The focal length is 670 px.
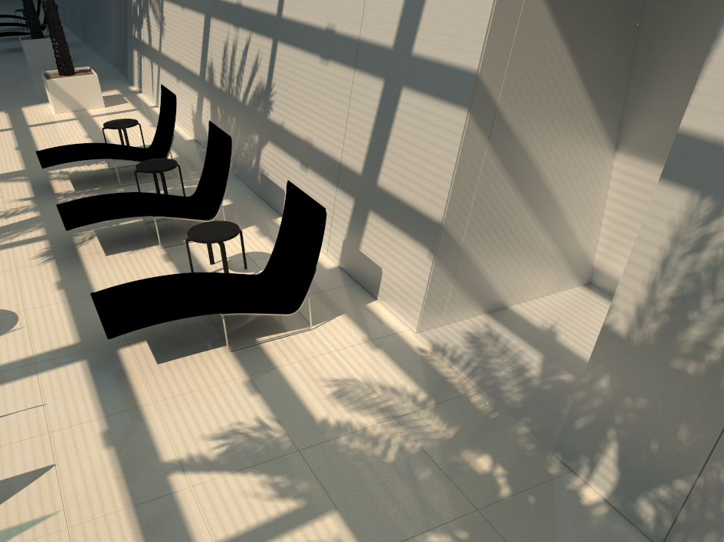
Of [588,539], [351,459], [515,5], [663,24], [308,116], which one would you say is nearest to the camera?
[588,539]

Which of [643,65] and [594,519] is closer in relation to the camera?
[594,519]

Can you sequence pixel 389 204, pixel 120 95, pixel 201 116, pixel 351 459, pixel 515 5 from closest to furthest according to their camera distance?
pixel 351 459 < pixel 515 5 < pixel 389 204 < pixel 201 116 < pixel 120 95

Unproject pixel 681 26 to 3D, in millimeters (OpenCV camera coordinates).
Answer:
(2537, -1902, 5763)

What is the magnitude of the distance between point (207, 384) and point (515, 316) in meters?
3.02

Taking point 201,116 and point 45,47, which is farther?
point 45,47

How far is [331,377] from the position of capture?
5.68 meters

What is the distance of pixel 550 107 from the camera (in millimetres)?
6014

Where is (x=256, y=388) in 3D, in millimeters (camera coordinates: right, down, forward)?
(-893, 983, 5563)

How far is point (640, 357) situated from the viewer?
409 cm

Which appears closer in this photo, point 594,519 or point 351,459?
point 594,519

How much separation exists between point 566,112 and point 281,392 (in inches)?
135

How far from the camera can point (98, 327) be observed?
6571 mm

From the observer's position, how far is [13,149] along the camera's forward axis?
12.3 meters

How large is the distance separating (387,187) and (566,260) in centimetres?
194

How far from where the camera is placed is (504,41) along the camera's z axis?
18.3ft

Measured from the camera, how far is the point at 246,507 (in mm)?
4297

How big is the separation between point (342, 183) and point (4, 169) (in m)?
6.70

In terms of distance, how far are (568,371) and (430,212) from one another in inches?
72.2

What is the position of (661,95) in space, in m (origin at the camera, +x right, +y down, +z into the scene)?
(2.53, -1.45, 6.02)

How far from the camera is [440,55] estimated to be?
5.98 meters

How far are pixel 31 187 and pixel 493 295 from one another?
24.6 feet

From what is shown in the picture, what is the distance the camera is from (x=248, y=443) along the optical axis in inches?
193
